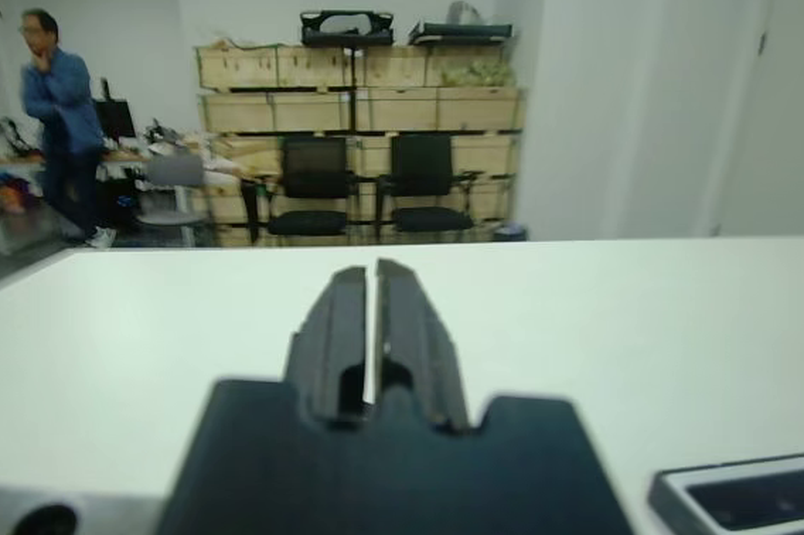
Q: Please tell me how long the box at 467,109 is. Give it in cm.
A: roughly 49 cm
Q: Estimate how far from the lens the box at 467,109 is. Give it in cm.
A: roughly 265 cm
